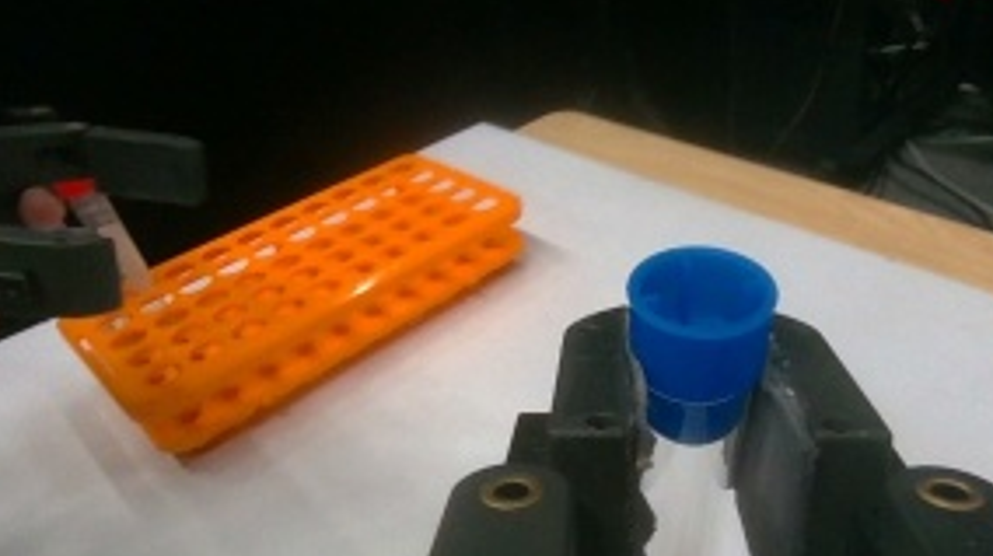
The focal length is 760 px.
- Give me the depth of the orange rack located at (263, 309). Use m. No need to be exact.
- Maybe 0.40 metres.
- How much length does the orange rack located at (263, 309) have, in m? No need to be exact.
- Probably 0.24 metres.
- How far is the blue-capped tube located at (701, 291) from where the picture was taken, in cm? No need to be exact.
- Roughly 9 centimetres from the viewpoint.
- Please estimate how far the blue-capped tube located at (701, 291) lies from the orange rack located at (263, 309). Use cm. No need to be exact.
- Straight line: 36 centimetres.
